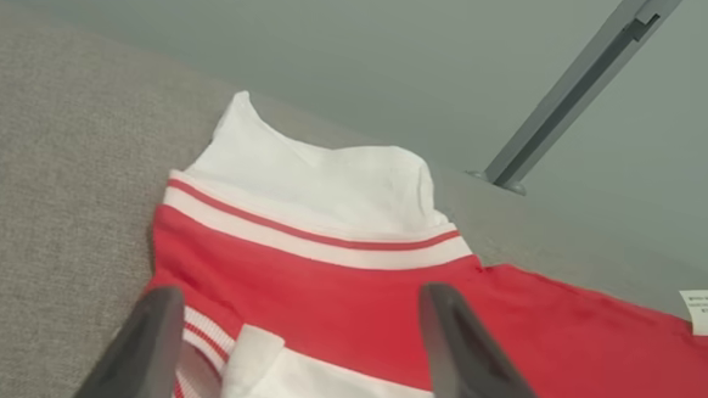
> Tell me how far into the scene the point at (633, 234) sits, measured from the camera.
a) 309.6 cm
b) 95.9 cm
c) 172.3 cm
b
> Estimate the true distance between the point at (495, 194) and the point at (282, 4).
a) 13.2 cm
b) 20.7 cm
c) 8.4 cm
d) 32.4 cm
d
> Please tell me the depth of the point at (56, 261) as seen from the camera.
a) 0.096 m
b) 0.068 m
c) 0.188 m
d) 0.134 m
c
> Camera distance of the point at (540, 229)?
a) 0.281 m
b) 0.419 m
b
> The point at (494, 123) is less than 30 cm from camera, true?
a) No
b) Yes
a
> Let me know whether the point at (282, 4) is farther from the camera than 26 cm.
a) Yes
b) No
a
